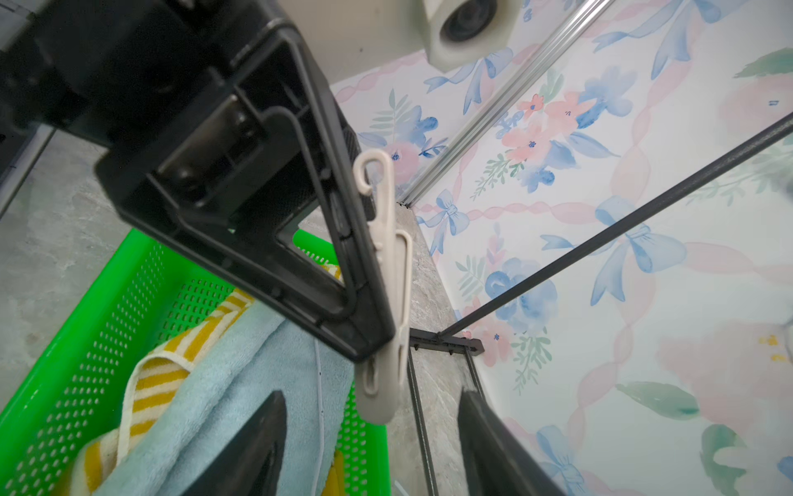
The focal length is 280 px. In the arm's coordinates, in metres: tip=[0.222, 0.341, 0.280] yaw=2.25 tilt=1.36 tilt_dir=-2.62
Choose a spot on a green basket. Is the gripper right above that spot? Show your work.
Green basket: at (108, 308)
Going straight down, the gripper lands at: (381, 406)
Gap right in the image ≈ -0.118 m
Gap up in the image ≈ 0.083 m
Image right, in the arm's axes = (cos(yaw), sin(yaw)) = (cos(2.25), sin(2.25)) = (-0.628, 0.778)
Image up, in the arm's axes = (-sin(yaw), cos(yaw)) = (-0.778, -0.628)
Move = gap right · image right + gap up · image up = -0.118 · (-0.628, 0.778) + 0.083 · (-0.778, -0.628) = (0.010, -0.144) m
New position = tip + move = (0.222, 0.341) + (0.010, -0.144) = (0.232, 0.197) m
Distance to move = √(0.010² + (-0.144)²) = 0.144 m
Lined up (within 0.02 m)? 0.144 ≥ 0.02, so no
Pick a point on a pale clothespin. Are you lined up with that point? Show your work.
Pale clothespin: at (395, 296)
Going straight down, the gripper lands at: (381, 406)
Gap right in the image ≈ -0.019 m, ignoring height (the point only appears right of the landing spot because of the viewpoint)
Gap up in the image ≈ 0.016 m
Image right, in the arm's axes = (cos(yaw), sin(yaw)) = (cos(2.25), sin(2.25)) = (-0.628, 0.778)
Image up, in the arm's axes = (-sin(yaw), cos(yaw)) = (-0.778, -0.628)
Move = gap right · image right + gap up · image up = -0.019 · (-0.628, 0.778) + 0.016 · (-0.778, -0.628) = (-0.001, -0.025) m
New position = tip + move = (0.222, 0.341) + (-0.001, -0.025) = (0.221, 0.316) m
Distance to move = √((-0.001)² + (-0.025)²) = 0.025 m
Lined up (within 0.02 m)? 0.025 ≥ 0.02, so no
